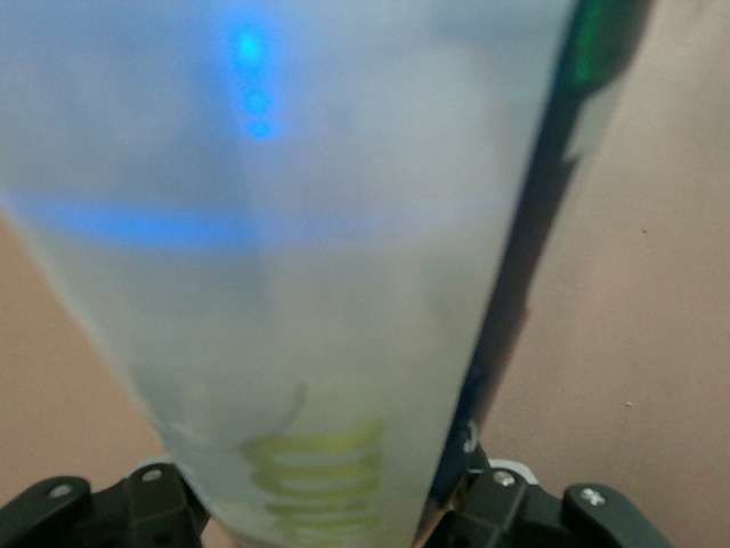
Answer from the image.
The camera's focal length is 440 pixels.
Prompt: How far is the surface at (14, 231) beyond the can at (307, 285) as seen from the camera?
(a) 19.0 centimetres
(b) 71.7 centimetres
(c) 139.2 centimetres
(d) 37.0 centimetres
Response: (a) 19.0 centimetres

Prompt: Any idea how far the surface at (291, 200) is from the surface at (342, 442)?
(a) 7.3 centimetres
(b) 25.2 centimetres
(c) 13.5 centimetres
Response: (a) 7.3 centimetres

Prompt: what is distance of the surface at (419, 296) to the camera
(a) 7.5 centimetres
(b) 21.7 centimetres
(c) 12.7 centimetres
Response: (c) 12.7 centimetres

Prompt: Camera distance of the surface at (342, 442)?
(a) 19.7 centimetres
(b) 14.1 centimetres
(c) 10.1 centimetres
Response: (c) 10.1 centimetres

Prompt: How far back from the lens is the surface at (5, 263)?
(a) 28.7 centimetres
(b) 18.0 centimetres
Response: (a) 28.7 centimetres

